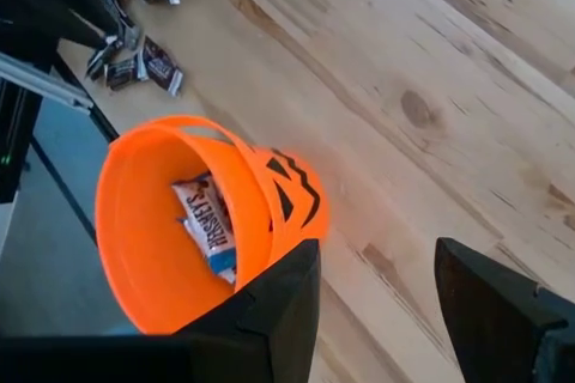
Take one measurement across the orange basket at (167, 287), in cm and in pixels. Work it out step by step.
Real size ≈ 15.1 cm
Opposite edges: (103, 263), (277, 151)
Size in pixels = √((277 - 103)² + (263 - 151)²) = 207 px
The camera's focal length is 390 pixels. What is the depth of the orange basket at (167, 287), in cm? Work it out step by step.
Distance = focal length · real size / size in pixels = 390 · 15.1 / 207 = 28.4 cm
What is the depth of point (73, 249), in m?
2.230
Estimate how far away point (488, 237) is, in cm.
25.9
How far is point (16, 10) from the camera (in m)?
0.269
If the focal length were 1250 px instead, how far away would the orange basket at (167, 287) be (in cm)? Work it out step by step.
Distance = focal length · real size / size in pixels = 1250 · 15.1 / 207 = 91.2 cm
